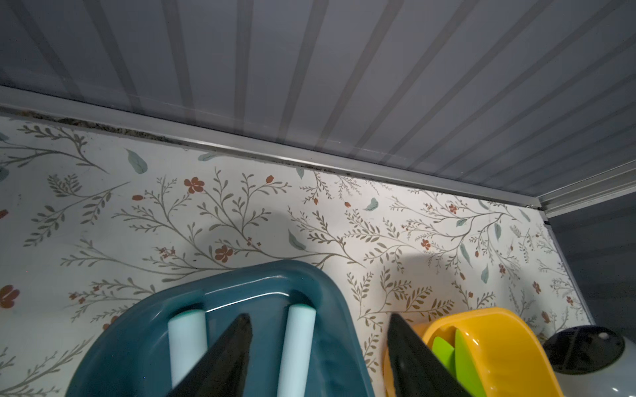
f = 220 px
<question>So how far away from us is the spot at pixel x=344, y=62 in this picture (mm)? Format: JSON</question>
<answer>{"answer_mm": 218}</answer>
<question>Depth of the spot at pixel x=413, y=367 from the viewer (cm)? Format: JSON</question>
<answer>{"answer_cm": 7.0}</answer>
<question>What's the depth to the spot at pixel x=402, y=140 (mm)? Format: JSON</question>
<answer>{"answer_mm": 321}</answer>
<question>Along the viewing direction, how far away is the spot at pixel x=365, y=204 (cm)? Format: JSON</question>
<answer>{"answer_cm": 30.0}</answer>
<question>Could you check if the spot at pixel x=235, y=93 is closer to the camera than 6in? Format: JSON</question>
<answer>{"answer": false}</answer>
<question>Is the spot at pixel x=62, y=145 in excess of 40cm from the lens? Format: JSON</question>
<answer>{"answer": false}</answer>
